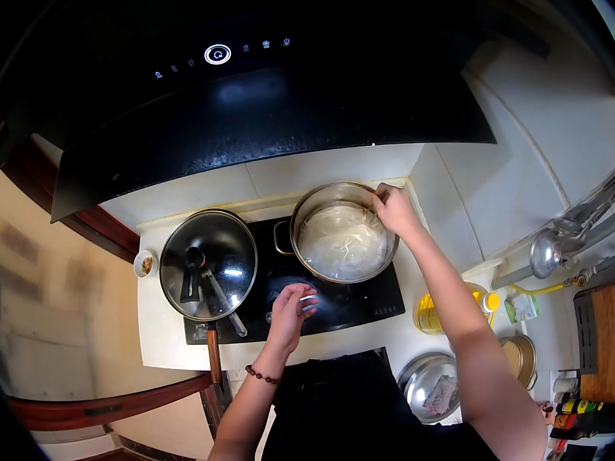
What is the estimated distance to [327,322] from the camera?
28.43 inches

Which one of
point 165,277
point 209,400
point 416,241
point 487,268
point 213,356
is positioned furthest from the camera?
point 209,400

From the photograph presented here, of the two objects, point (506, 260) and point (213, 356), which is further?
point (506, 260)

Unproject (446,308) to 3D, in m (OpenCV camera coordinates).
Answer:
(0.248, 0.143, 0.355)

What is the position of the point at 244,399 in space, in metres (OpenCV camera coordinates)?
(-0.119, 0.303, 0.334)

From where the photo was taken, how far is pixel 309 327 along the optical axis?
2.355ft

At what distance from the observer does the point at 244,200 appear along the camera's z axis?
0.856m

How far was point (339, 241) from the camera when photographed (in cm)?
67.7

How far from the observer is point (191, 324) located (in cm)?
73.4

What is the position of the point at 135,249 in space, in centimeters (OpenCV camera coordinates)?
(-74.0, 8.3, 81.6)

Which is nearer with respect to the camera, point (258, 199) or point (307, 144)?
point (307, 144)

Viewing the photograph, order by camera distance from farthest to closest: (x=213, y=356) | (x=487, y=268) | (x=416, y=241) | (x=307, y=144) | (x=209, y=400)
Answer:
1. (x=209, y=400)
2. (x=487, y=268)
3. (x=213, y=356)
4. (x=416, y=241)
5. (x=307, y=144)

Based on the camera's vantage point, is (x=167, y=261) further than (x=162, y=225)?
No

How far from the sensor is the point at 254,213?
2.941ft

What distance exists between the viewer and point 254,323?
0.734 meters

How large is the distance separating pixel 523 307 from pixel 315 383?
0.816 metres

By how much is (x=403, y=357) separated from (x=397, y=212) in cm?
52.9

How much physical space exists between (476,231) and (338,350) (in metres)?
0.543

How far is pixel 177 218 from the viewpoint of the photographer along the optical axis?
0.854 m

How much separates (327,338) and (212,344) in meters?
0.359

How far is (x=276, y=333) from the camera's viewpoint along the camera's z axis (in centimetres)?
40.1

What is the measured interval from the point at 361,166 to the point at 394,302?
507 mm

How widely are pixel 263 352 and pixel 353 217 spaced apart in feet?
1.538
